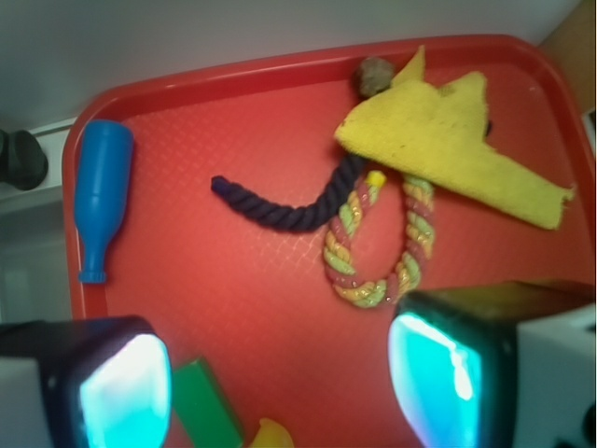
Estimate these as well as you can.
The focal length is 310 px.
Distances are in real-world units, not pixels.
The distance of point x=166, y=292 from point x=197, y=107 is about 14 centimeters.
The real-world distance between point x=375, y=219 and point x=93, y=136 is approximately 21 centimeters.
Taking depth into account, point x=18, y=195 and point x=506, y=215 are 38 centimeters apart.
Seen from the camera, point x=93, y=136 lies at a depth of 21 centimeters.
